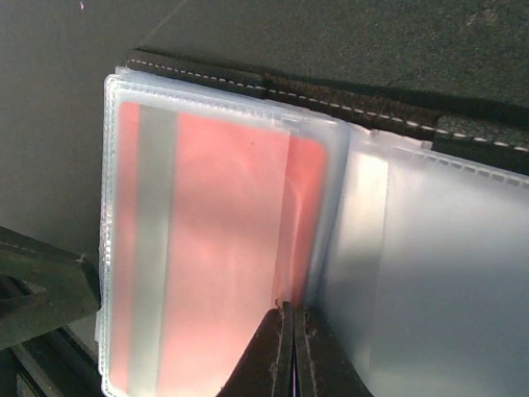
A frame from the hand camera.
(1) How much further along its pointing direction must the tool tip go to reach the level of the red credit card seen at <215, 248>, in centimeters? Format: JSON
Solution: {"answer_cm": 2}
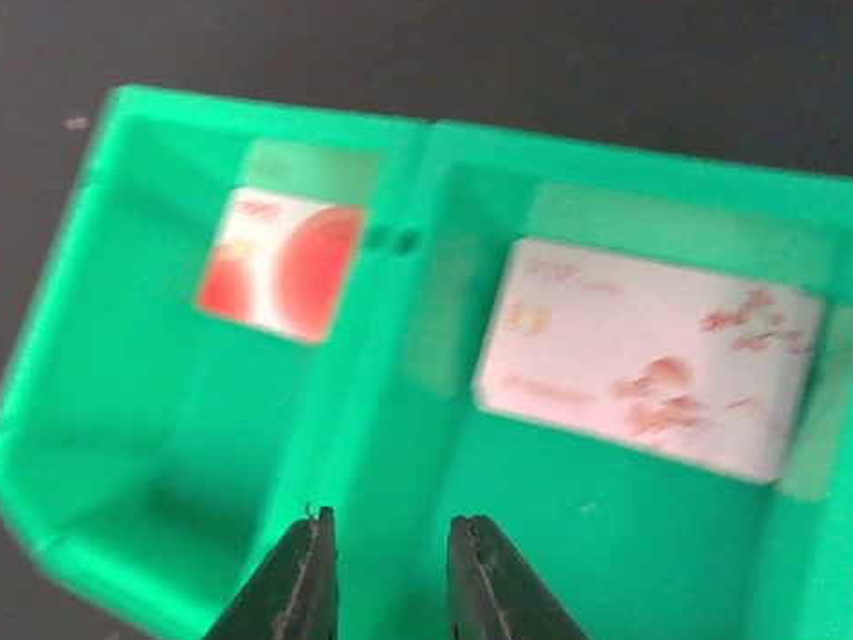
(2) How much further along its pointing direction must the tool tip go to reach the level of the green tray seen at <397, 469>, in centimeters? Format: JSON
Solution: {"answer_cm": 9}
